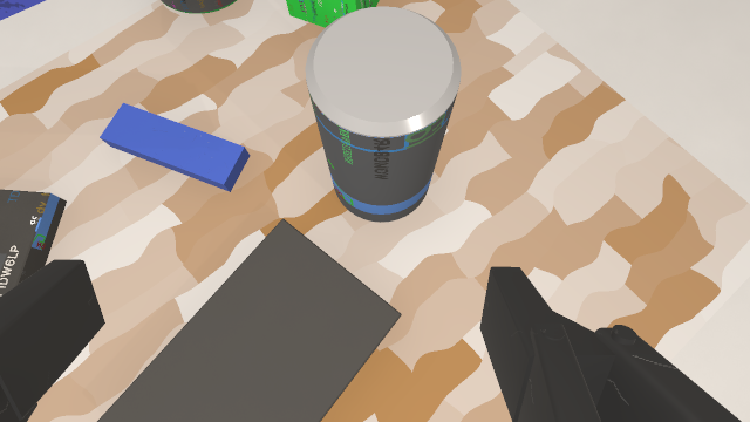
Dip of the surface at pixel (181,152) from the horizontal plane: 0°
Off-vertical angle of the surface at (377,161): 0°
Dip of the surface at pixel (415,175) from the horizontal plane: 90°
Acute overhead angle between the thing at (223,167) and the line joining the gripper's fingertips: 21°
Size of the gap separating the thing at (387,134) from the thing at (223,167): 6 centimetres
